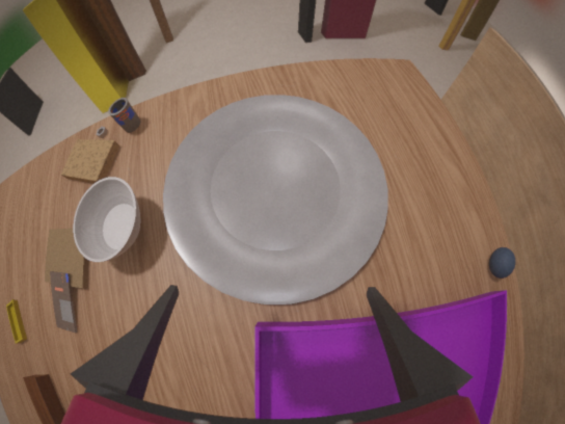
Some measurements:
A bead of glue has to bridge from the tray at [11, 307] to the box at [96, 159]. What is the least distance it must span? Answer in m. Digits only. 0.226
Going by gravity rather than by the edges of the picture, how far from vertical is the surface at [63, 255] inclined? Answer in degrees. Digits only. 90
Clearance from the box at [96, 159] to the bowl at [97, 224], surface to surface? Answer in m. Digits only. 0.038
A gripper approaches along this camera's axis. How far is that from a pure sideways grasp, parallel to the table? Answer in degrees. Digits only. 72
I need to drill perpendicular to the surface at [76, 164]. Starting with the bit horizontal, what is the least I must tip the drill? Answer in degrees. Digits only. 90
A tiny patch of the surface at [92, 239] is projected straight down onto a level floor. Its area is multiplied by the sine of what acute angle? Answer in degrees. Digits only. 28
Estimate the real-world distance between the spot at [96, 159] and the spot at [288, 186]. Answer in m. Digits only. 0.255
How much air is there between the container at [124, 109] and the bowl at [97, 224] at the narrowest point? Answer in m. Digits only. 0.093
